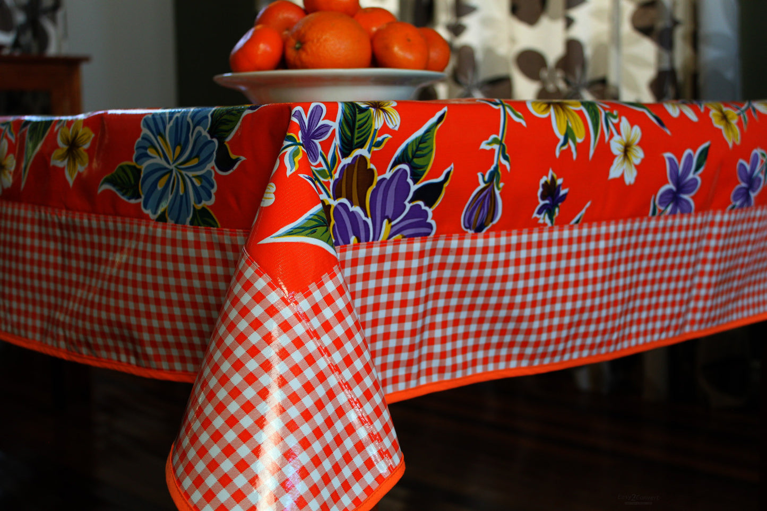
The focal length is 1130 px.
<question>Give me the direct distance from the orange at column 327, row 42 to the surface at column 131, row 170.
(a) 35.0 cm (b) 55.3 cm (c) 22.1 cm (d) 14.0 cm</question>
<answer>c</answer>
<question>From this vantage point, how far off is the surface at column 414, row 198?
(a) 91.2 cm (b) 59.0 cm</question>
<answer>a</answer>
<question>What distance is the orange at column 327, row 42 from the camera at?
(a) 103.8 cm (b) 49.5 cm (c) 71.7 cm (d) 150.4 cm</question>
<answer>a</answer>
<question>What's the as-the-crow-flies distance from the surface at column 471, row 301 to the surface at column 365, row 165?
(a) 17.1 cm (b) 12.2 cm</question>
<answer>a</answer>
<question>Give the depth of the surface at column 365, row 165 relative to the camera.
(a) 60.8 cm (b) 42.1 cm (c) 87.8 cm</question>
<answer>c</answer>
